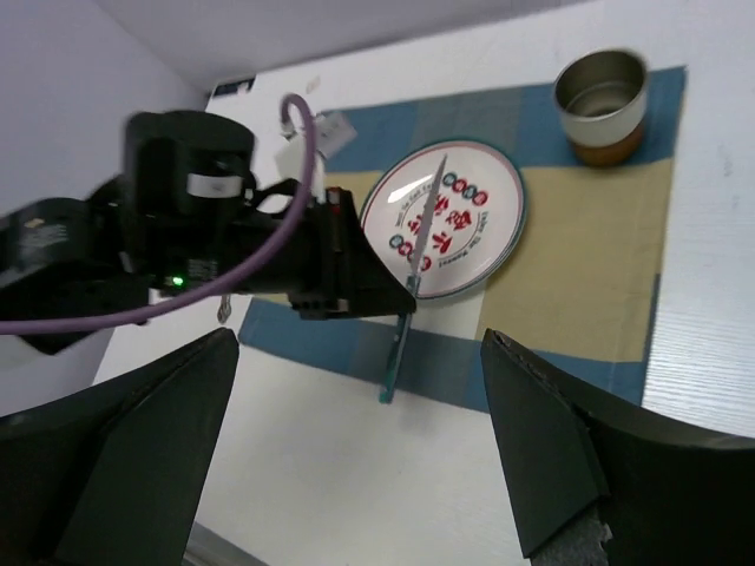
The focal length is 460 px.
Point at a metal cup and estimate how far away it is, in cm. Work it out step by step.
Position in the image: (602, 89)
Endpoints: (601, 51), (601, 165)
Size in the image = 165 - 51 = 114 px
True size ~ 10.2 cm
Distance from the camera = focal length * true size / size in the image = 460 * 10.2 / 114 = 41.2 cm
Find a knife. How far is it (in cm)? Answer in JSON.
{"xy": [413, 282], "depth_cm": 42.4}
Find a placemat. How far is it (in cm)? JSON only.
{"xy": [572, 295], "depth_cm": 42.9}
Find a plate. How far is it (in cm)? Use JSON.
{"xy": [480, 203], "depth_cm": 51.0}
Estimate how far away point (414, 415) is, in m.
0.466
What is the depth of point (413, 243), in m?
0.537
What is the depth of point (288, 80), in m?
0.787
